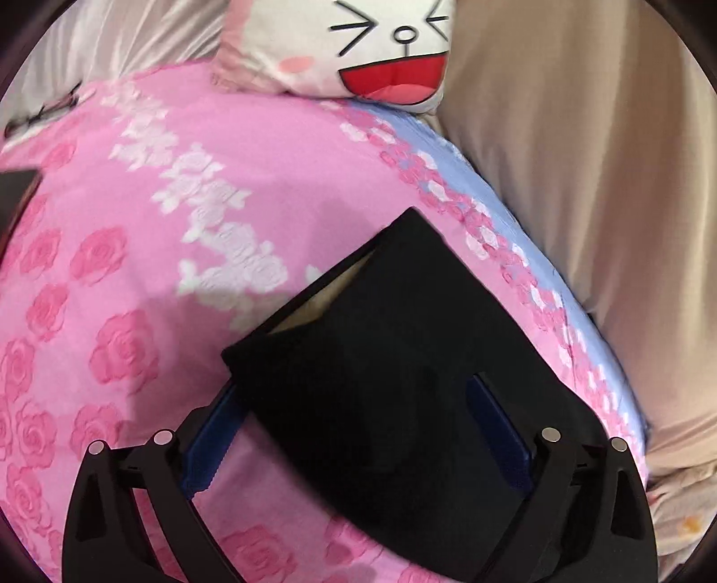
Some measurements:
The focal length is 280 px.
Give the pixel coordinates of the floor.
I can't tell, because I don't see any floor.
